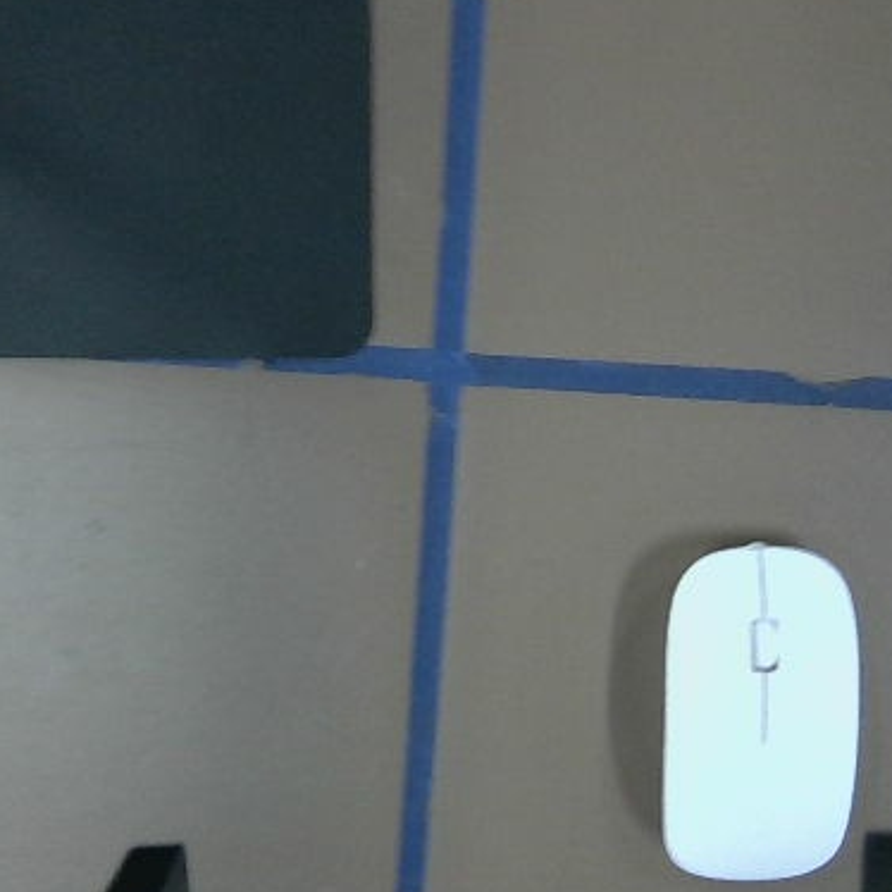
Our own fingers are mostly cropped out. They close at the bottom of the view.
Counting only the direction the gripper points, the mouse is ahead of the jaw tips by 18 centimetres.
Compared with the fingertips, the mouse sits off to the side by 9 centimetres to the right.
